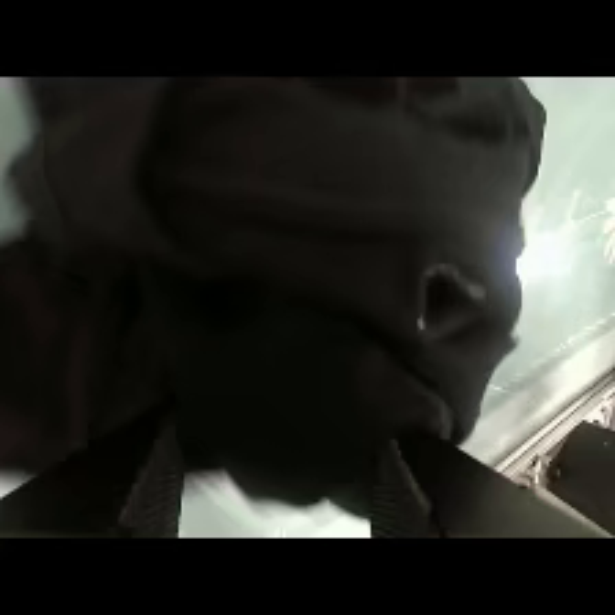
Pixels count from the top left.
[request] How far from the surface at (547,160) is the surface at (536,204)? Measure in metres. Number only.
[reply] 0.031
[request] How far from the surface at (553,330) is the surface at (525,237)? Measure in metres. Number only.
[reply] 0.122
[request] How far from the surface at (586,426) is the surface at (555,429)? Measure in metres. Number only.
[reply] 0.043
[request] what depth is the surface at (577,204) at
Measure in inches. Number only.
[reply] 20.4
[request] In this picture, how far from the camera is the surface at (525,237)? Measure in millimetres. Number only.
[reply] 472
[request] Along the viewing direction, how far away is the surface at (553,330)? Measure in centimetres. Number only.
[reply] 55.8
